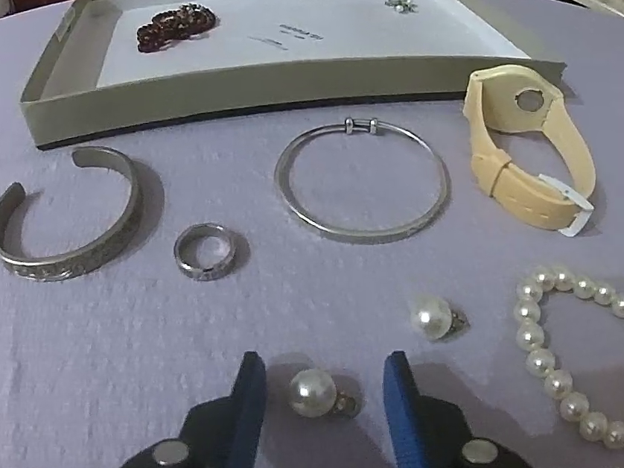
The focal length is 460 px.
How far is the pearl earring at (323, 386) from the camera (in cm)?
13.0
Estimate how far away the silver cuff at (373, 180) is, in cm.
19.5
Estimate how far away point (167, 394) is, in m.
0.123
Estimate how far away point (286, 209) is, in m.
0.173
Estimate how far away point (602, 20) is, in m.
0.414
